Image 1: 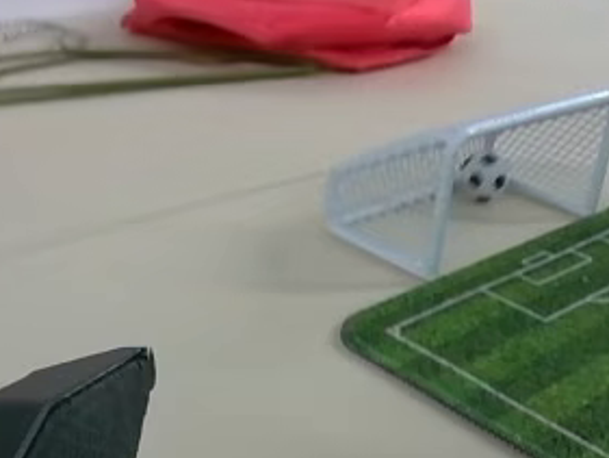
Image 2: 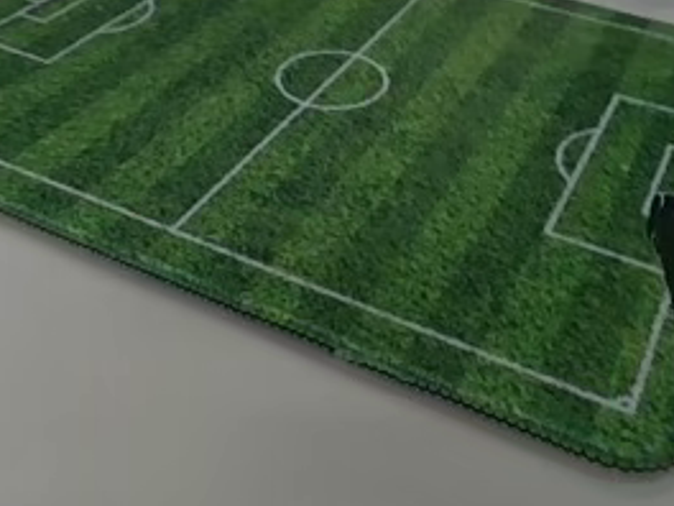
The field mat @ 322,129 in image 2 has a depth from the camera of 26.7 cm.
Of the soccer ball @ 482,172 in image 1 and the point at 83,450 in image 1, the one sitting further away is the soccer ball @ 482,172 in image 1.
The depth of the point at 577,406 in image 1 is 23.3 cm.
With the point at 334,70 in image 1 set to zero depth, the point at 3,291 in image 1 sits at -28.5 cm.
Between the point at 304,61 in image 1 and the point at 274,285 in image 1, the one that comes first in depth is the point at 274,285 in image 1.
